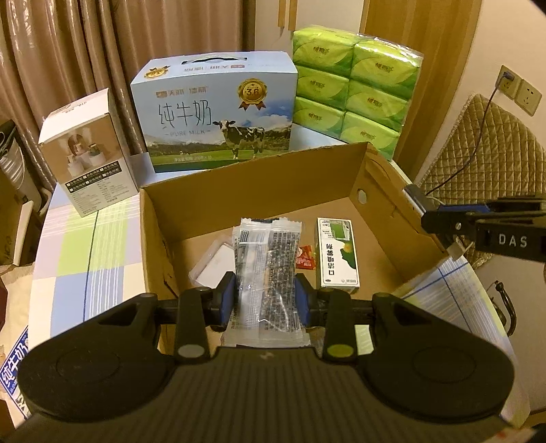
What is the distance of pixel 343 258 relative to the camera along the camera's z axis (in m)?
0.343

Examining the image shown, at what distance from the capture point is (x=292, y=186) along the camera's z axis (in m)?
0.378

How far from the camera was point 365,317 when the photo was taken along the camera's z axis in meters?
0.088

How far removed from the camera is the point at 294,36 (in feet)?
1.413

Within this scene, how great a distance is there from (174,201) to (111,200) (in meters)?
0.200

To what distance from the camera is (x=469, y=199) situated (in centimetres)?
66.5

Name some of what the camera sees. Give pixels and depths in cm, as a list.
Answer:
- small green-and-white box [337, 256]: 34.6 cm
- open carton [259, 177]: 34.0 cm
- checked cloth [85, 259]: 35.0 cm
- white box [85, 153]: 32.4 cm
- flat white pack [215, 266]: 36.1 cm
- red sachet [305, 258]: 36.7 cm

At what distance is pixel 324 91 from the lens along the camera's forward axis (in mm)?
496

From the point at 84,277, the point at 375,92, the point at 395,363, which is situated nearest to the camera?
the point at 395,363

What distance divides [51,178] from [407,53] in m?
1.725

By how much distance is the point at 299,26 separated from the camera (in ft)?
2.128

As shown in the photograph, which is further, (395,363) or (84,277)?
(84,277)

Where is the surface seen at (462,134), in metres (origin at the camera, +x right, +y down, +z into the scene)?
(0.656, -0.275, 0.631)

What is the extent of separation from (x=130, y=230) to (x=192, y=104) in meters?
0.237

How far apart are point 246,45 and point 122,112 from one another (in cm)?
74.0

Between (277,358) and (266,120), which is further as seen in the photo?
(266,120)

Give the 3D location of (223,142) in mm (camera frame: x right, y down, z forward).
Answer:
(-78, -134, 445)

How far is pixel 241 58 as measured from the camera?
37.9 centimetres
